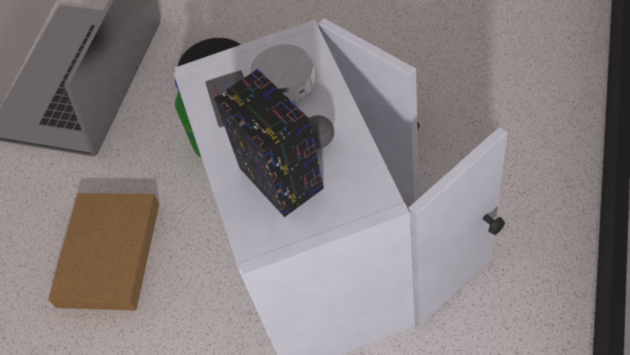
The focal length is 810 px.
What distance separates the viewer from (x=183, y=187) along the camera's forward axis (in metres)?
1.481

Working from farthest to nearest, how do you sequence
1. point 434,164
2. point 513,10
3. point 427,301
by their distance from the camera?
1. point 513,10
2. point 434,164
3. point 427,301

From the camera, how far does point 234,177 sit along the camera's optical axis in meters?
1.045

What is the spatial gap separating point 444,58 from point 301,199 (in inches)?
26.74

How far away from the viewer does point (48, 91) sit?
163.2 centimetres

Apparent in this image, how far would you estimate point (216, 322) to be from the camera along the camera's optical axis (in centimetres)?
133.0

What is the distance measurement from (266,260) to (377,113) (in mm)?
368

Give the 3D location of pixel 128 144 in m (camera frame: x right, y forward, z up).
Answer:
(-0.357, 1.550, 0.062)

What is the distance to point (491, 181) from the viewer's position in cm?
110.2

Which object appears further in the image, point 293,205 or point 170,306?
point 170,306

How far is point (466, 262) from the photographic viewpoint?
1247mm

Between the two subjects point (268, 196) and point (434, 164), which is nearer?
point (268, 196)

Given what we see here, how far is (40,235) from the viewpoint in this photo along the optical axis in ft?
4.800

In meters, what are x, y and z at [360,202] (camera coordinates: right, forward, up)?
(0.056, 1.002, -0.031)

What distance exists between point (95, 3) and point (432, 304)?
1.016 m

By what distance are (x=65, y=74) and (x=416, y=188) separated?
77.5 cm

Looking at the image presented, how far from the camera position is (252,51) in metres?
1.158

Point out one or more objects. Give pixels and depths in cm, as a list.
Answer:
- box (105,252): 138.5 cm
- laptop (88,83): 142.4 cm
- can (287,70): 108.5 cm
- ball (321,130): 102.1 cm
